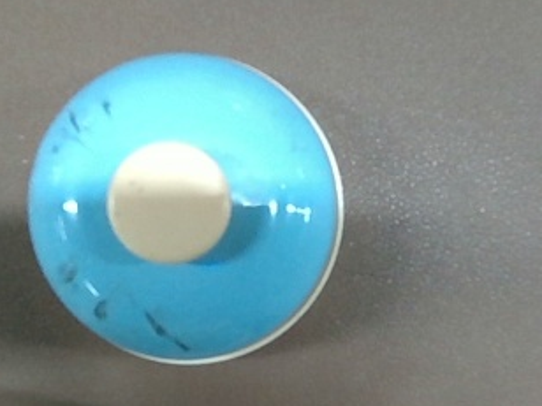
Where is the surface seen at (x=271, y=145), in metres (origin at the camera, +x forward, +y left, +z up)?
(0.118, 0.000, 0.010)

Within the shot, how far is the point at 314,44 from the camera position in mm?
153

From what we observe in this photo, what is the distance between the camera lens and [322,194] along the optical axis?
0.123 metres

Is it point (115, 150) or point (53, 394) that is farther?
point (53, 394)

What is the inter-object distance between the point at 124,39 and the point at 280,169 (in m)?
0.058

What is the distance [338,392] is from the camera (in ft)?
0.493

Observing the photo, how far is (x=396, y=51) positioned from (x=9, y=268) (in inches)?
3.86

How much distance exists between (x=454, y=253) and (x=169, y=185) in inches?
2.85

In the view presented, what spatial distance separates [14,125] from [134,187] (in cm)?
5.7

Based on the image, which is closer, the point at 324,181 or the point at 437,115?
the point at 324,181

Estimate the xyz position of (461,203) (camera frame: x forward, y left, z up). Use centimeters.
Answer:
(15.2, -4.3, 0.0)

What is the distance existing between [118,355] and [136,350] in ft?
0.093

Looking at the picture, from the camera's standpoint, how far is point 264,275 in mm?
118

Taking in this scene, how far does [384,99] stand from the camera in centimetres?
15.2

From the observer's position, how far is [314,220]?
0.122 m

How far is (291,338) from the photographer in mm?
151

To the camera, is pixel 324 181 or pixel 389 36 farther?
pixel 389 36

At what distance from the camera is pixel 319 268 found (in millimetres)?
125

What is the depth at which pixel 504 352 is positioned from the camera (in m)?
0.151

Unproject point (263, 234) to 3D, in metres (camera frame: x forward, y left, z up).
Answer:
(0.116, 0.001, -0.006)

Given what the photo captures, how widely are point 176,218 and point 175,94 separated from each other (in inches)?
0.90
